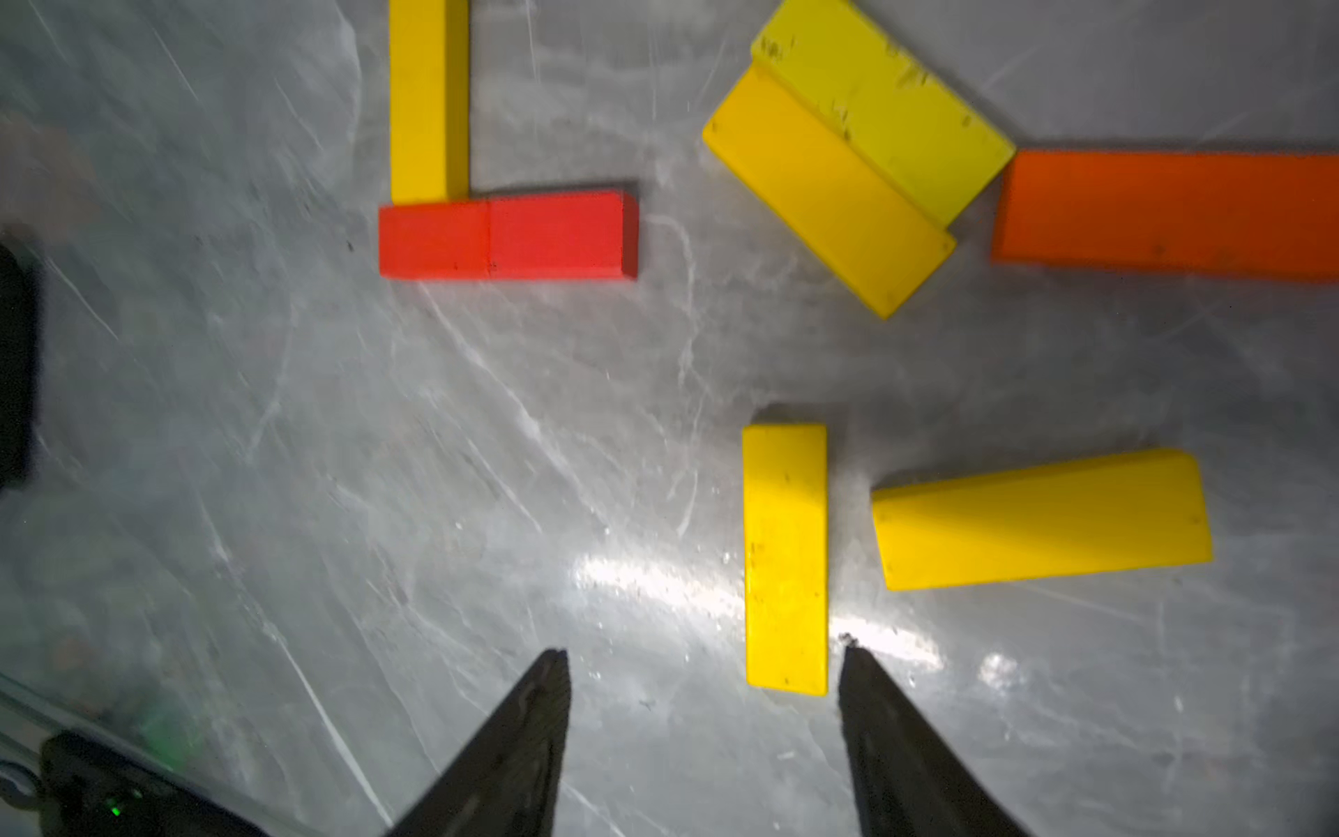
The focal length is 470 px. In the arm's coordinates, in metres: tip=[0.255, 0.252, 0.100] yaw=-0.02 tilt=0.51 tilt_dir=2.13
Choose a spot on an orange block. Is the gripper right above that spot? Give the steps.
Orange block: at (1146, 210)
Going straight down, the gripper lands at: (750, 552)
Error right in the image: about 0.112 m
Error up in the image: about 0.103 m
Image right, in the arm's axes = (cos(yaw), sin(yaw)) = (cos(-0.02), sin(-0.02)) = (1.000, -0.020)
Image up, in the arm's axes = (-sin(yaw), cos(yaw)) = (0.020, 1.000)
Move = error right * image right + error up * image up = 0.112 * (1.000, -0.020) + 0.103 * (0.020, 1.000) = (0.114, 0.101) m
Target = tip + move = (0.255, 0.252) + (0.114, 0.101) = (0.369, 0.353) m
Length of the move = sqrt(0.114^2 + 0.101^2) = 0.152 m
Lined up (within 0.02 m)? 0.152 >= 0.02, so no
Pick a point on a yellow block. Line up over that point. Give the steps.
Yellow block: at (1113, 513)
Going straight down, the gripper lands at: (750, 552)
Error right in the image: about 0.108 m
Error up in the image: about 0.022 m
Image right, in the arm's axes = (cos(yaw), sin(yaw)) = (cos(-0.02), sin(-0.02)) = (1.000, -0.020)
Image up, in the arm's axes = (-sin(yaw), cos(yaw)) = (0.020, 1.000)
Move = error right * image right + error up * image up = 0.108 * (1.000, -0.020) + 0.022 * (0.020, 1.000) = (0.108, 0.020) m
Target = tip + move = (0.255, 0.252) + (0.108, 0.020) = (0.363, 0.272) m
Length of the move = sqrt(0.108^2 + 0.020^2) = 0.110 m
Lined up before moving (within 0.02 m)? 0.110 >= 0.02, so no
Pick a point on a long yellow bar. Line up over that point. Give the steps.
Long yellow bar: at (420, 117)
Going straight down, the gripper lands at: (750, 552)
Error right in the image: about -0.141 m
Error up in the image: about 0.161 m
Image right, in the arm's axes = (cos(yaw), sin(yaw)) = (cos(-0.02), sin(-0.02)) = (1.000, -0.020)
Image up, in the arm's axes = (-sin(yaw), cos(yaw)) = (0.020, 1.000)
Move = error right * image right + error up * image up = -0.141 * (1.000, -0.020) + 0.161 * (0.020, 1.000) = (-0.138, 0.164) m
Target = tip + move = (0.255, 0.252) + (-0.138, 0.164) = (0.117, 0.416) m
Length of the move = sqrt((-0.138)^2 + 0.164^2) = 0.214 m
Lined up before moving (within 0.02 m)? 0.214 >= 0.02, so no
